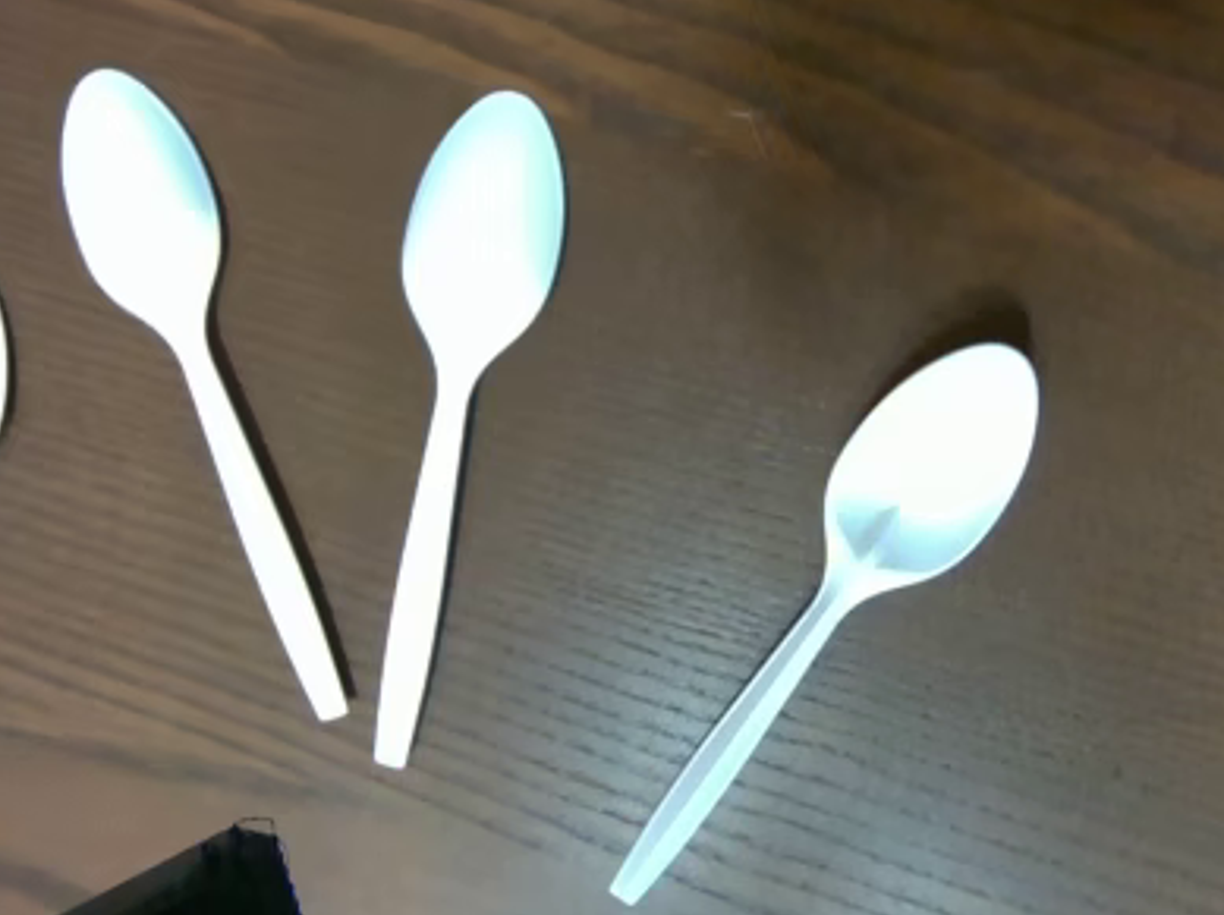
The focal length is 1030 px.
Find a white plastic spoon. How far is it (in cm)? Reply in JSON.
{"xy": [932, 460], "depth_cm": 22.8}
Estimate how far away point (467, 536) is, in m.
0.26
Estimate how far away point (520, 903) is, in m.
0.27
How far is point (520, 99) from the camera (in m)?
0.24
